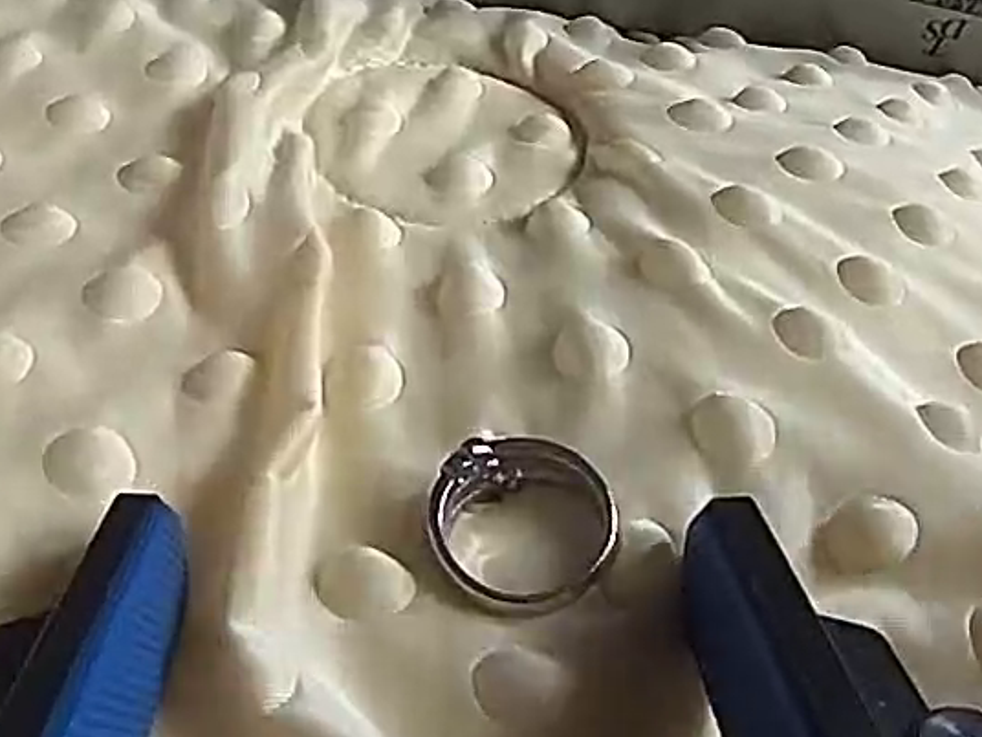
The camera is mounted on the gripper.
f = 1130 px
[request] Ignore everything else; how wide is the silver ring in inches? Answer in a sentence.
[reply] The breadth of the silver ring is about 0.9 inches.
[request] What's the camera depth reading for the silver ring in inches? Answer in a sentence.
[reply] The silver ring sits 5.2 inches from the camera.
